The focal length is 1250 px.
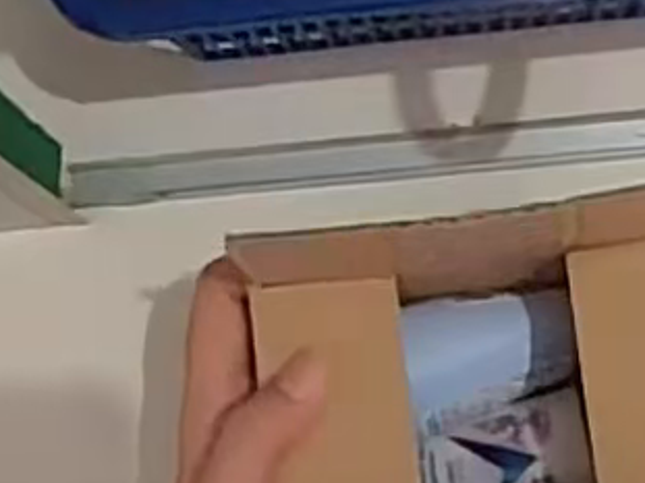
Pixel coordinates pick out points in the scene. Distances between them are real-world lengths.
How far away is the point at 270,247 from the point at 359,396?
0.161 ft

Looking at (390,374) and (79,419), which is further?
(79,419)

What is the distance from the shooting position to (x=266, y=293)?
35.3 centimetres

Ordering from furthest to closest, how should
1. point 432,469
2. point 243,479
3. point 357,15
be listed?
1. point 357,15
2. point 432,469
3. point 243,479

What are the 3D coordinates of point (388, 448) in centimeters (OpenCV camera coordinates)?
(1.9, 5.9, 35.4)

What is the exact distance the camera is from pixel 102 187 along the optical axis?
457 millimetres

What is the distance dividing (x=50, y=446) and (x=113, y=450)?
0.072 ft

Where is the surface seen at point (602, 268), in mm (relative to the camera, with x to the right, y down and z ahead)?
(78, 7, 341)

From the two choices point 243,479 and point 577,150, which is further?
point 577,150

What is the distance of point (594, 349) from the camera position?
338 millimetres

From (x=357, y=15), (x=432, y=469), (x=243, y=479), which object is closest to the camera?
(x=243, y=479)

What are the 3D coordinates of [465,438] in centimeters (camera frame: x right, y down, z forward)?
(4.4, 6.1, 37.9)

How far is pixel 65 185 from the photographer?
0.456 metres

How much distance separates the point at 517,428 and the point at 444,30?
147mm

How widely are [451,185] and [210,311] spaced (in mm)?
119

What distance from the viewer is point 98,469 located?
1.422 ft

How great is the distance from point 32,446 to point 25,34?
152 millimetres

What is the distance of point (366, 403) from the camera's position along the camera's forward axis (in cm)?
35.2

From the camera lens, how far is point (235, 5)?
410 millimetres

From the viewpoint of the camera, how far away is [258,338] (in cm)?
35.3

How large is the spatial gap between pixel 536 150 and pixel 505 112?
1.8 centimetres

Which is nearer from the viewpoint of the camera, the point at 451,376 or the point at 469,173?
the point at 451,376

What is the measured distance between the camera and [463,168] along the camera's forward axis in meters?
0.444
